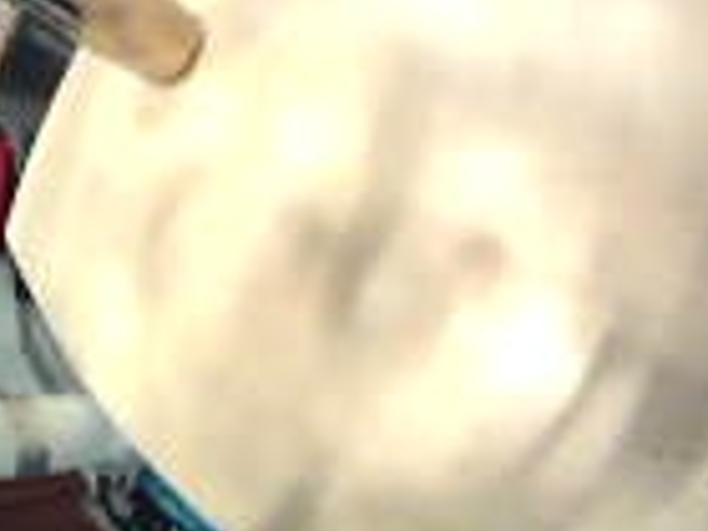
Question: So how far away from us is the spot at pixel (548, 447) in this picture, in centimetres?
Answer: Approx. 23.8 cm

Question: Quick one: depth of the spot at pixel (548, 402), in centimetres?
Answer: Approx. 23.9 cm

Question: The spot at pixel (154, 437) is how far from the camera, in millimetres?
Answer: Approx. 382 mm

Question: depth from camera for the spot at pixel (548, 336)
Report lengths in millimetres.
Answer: Approx. 239 mm

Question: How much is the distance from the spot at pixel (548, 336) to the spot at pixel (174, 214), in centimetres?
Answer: Approx. 35.1 cm

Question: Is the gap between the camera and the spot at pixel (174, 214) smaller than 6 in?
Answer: No

